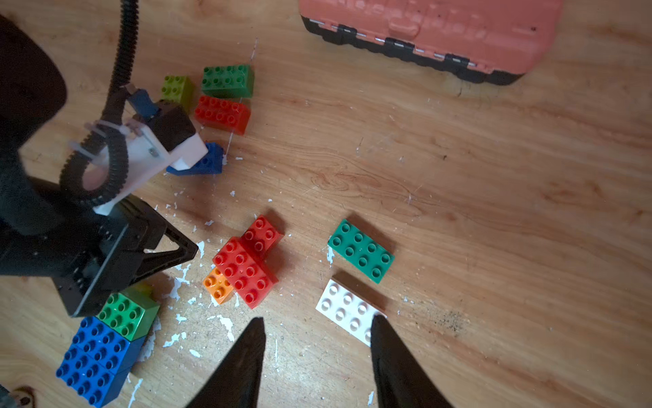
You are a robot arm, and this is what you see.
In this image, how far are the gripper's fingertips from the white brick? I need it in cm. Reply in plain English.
Close to 14.6 centimetres.

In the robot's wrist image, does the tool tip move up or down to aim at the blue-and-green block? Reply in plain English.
Down from the camera's view.

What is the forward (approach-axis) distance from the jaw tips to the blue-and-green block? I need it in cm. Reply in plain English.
Still 8.3 centimetres.

